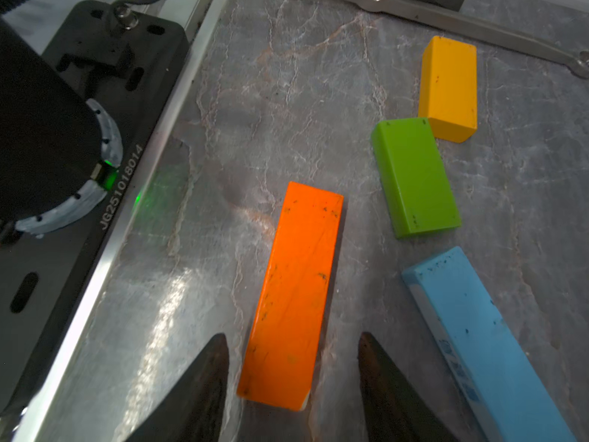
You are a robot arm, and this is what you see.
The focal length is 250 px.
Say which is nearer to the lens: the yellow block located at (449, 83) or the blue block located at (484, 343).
The blue block.
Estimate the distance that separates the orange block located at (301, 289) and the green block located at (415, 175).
8.1 cm.
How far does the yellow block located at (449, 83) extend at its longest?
6.3 cm.
